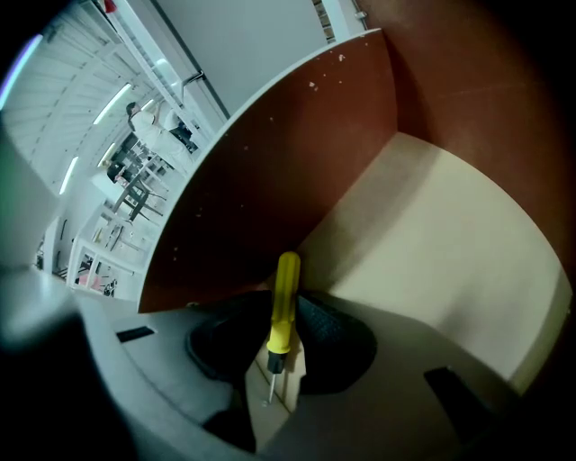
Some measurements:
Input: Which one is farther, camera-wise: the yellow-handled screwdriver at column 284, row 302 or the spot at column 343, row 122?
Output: The farther one is the yellow-handled screwdriver at column 284, row 302.
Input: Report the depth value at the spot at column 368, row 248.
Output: 9.5 cm or so.
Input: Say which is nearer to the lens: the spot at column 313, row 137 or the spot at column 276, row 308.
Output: The closer one is the spot at column 313, row 137.
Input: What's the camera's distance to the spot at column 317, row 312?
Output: It's roughly 7.5 cm from the lens.
